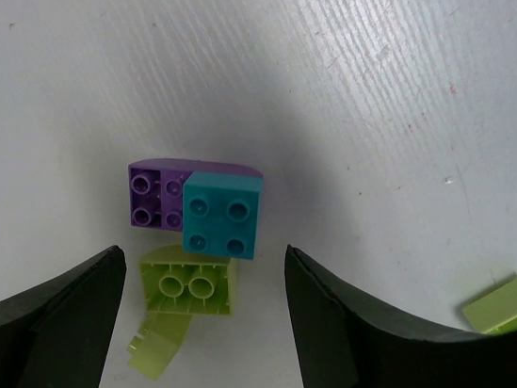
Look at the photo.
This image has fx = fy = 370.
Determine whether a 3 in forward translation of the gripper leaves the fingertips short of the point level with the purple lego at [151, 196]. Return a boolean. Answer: False
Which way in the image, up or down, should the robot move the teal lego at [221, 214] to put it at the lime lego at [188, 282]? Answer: Down.
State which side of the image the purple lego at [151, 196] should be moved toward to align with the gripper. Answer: Right.
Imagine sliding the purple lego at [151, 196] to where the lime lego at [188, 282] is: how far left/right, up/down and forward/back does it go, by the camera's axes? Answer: Right 0.7 in, down 1.7 in and forward 0.4 in.
